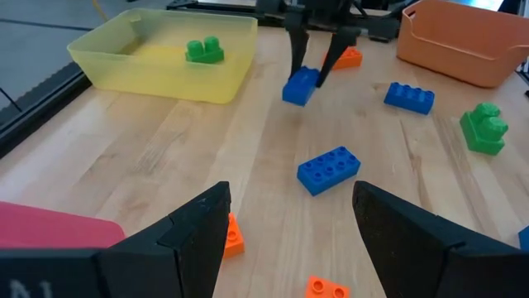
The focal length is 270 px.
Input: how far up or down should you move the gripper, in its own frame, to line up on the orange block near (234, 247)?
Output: Down: 10.2 centimeters.
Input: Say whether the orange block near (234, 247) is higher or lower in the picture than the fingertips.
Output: Lower.
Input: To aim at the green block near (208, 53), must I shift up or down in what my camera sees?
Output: Up.
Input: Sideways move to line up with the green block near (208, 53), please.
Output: Left: 11.4 centimeters.
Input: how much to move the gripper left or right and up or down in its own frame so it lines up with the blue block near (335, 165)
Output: Right: 6.4 centimeters, then down: 5.9 centimeters.
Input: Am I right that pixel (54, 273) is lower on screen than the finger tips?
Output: Yes.
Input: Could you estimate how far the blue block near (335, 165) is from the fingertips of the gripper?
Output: About 19.5 centimeters.
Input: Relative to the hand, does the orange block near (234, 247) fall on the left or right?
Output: Left.
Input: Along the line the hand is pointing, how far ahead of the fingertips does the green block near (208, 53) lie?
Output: About 40.6 centimeters.
